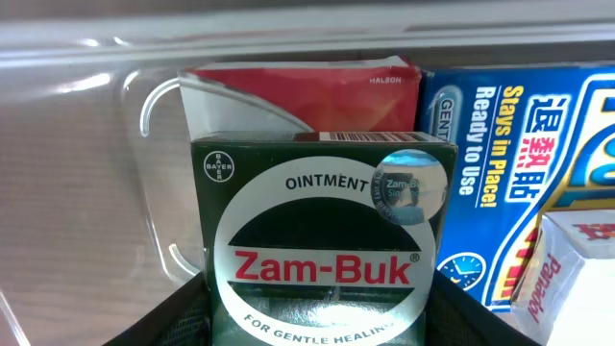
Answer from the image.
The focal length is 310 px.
The camera sees the green Zam-Buk ointment box @ column 322, row 251 at a depth of 74 millimetres.
The camera sees the white box @ column 577, row 274 at a depth of 98 millimetres.
The camera sees pixel column 9, row 151 at a depth of 131 millimetres.
The camera sees the blue-and-white box @ column 500, row 144 at a depth of 104 millimetres.
